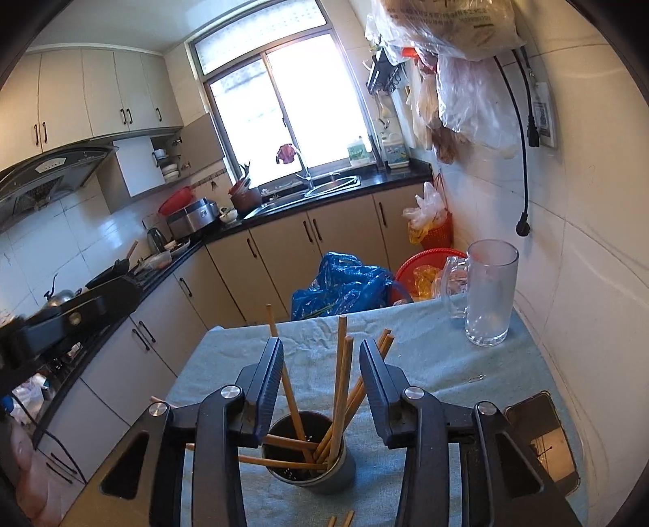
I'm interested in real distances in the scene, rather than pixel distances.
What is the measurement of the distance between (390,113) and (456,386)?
159.0 cm

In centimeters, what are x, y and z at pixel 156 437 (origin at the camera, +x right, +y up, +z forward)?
(-4.9, -4.7, 5.1)

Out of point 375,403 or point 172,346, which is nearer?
point 375,403

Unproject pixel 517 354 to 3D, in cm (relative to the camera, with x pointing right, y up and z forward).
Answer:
(30.4, -11.4, 28.1)

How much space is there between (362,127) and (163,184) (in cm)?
152.0

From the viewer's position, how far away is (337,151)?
168.0 cm

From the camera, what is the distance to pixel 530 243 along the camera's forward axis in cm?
41.0

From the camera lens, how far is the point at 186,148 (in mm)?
1655

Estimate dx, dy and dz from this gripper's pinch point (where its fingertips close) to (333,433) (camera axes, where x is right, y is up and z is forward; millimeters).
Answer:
(10, -89, 47)

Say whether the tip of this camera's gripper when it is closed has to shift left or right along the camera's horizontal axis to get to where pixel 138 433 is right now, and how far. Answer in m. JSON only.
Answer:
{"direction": "left", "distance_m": 0.058}

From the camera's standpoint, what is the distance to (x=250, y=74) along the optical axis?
142.5 centimetres

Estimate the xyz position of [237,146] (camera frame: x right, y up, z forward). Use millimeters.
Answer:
(-676, 1096, 1745)

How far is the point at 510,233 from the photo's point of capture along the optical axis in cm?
50.2

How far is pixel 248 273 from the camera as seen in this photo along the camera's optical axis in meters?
1.574

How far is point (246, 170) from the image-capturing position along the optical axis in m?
1.591

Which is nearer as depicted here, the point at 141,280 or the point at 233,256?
the point at 141,280

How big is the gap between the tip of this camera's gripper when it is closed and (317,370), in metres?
0.298

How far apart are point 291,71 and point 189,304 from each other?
1.805 metres

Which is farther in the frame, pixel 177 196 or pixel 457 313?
pixel 177 196

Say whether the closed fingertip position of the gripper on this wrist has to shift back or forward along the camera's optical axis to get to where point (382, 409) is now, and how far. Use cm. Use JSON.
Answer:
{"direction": "back", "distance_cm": 5.4}

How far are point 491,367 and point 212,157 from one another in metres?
2.115

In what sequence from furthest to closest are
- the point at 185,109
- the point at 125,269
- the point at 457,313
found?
1. the point at 185,109
2. the point at 125,269
3. the point at 457,313

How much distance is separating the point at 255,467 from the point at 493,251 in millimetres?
454

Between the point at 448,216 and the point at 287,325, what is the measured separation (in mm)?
881

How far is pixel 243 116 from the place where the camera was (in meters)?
1.615

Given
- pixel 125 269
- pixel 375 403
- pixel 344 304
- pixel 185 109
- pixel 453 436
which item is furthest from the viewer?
pixel 185 109

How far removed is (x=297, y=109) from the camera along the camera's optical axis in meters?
1.545
